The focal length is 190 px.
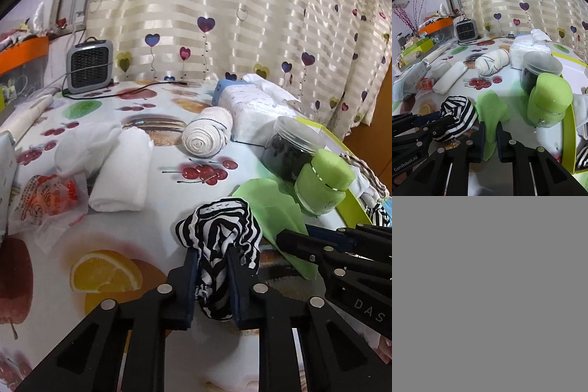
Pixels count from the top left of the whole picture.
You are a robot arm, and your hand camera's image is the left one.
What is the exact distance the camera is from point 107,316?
56 millimetres

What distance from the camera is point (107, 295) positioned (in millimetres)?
99

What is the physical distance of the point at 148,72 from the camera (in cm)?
49.0

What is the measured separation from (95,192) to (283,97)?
24.7 centimetres

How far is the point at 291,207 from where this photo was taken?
5.67 inches

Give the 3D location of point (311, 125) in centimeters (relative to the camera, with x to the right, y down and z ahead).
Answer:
(24.9, -15.9, 33.0)

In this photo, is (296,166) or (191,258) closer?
(191,258)

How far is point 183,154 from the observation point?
0.684 ft

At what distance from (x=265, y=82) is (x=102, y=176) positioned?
0.28 metres

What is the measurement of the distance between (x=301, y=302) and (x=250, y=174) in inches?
6.30

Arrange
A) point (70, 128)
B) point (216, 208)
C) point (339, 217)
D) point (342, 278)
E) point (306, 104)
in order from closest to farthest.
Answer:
point (342, 278) < point (216, 208) < point (339, 217) < point (70, 128) < point (306, 104)

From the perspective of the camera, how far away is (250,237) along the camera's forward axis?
0.400 feet

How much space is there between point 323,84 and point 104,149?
0.96 metres

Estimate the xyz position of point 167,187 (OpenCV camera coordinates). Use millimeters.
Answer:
(-26, -8, 170)

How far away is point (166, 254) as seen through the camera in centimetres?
12.7

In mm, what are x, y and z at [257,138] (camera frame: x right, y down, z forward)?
(85, -81, 241)

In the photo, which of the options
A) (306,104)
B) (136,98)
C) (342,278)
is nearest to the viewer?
(342,278)

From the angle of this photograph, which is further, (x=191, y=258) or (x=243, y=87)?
(x=243, y=87)

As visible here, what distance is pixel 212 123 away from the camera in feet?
0.60

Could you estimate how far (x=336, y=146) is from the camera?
0.997 feet

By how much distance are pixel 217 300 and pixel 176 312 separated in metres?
0.04

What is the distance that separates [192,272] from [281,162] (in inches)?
6.72

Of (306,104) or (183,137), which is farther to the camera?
(306,104)
